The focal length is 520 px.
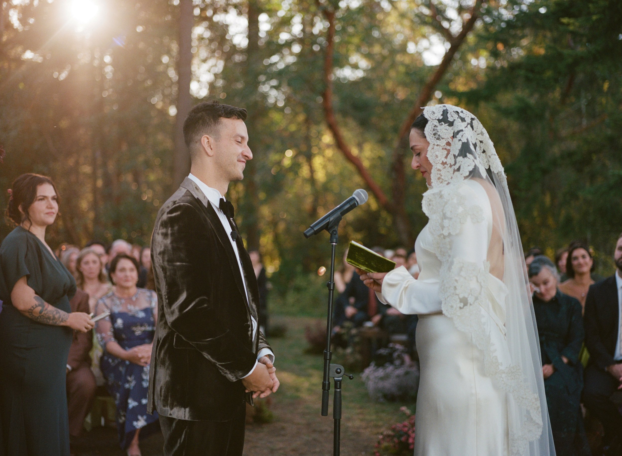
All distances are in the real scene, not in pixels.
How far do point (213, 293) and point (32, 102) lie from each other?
5.42 m

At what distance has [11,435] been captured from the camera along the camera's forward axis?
11.5ft

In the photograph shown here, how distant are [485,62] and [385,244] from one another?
27.7 ft

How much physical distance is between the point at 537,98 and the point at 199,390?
8.73 m

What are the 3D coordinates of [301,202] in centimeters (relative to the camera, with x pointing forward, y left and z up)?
(2572, 45, 127)

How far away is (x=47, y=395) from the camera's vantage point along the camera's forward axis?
3607 mm

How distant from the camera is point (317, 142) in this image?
17203mm

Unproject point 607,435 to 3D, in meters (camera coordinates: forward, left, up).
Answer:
(4.84, -2.75, -1.92)

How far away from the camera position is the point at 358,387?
8.38 meters

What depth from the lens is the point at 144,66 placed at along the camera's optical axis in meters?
16.6

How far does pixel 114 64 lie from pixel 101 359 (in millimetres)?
12515

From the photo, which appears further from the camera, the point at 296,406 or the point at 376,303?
the point at 376,303

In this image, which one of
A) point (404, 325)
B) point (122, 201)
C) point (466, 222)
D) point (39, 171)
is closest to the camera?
point (466, 222)

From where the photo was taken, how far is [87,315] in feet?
12.3

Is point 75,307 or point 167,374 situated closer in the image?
point 167,374

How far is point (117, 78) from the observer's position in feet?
54.1

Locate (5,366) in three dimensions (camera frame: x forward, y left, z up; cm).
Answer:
(355, 207, -94)

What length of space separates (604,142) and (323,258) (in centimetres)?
1658

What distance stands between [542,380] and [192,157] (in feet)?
7.62

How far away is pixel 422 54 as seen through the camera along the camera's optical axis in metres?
19.0

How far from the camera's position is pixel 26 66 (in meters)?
5.69

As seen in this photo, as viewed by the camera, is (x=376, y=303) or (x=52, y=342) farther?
(x=376, y=303)

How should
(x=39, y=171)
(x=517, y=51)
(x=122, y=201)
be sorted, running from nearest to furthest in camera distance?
(x=39, y=171) < (x=517, y=51) < (x=122, y=201)
